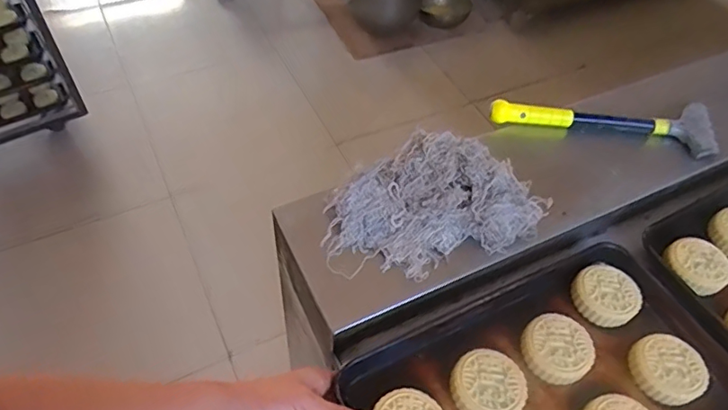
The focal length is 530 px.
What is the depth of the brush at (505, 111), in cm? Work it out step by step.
Opposite edges: (492, 121), (712, 125)
Real size across the line of sight ≈ 31.0 cm
Size in the image = √((712 − 492)² + (125 − 121)²) = 220 px
Distance = focal length × real size / size in the image = 530 × 31.0 / 220 = 74.7 cm
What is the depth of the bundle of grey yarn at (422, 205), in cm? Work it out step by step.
Opposite edges: (326, 258), (530, 183)
Real size across the line of sight ≈ 25.1 cm
Size in the image = √((530 − 326)² + (258 − 183)²) = 217 px
Distance = focal length × real size / size in the image = 530 × 25.1 / 217 = 61.3 cm
